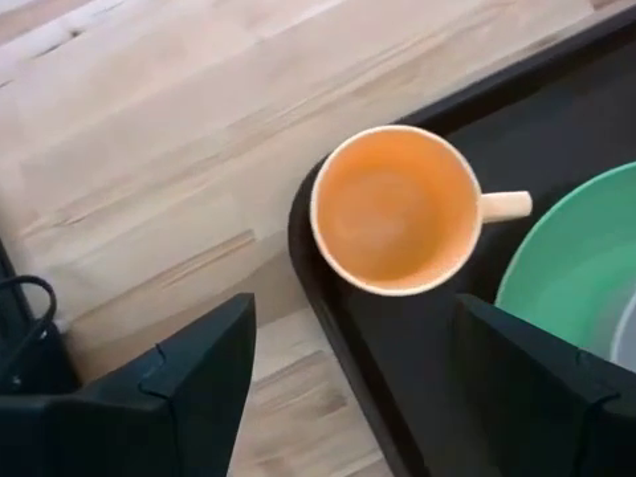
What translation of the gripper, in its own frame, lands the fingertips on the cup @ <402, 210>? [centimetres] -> right: 4.5, then down: 2.5, then forward: 19.0
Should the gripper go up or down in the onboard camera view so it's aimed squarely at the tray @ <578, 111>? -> up
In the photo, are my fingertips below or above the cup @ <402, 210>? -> below
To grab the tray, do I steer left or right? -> right
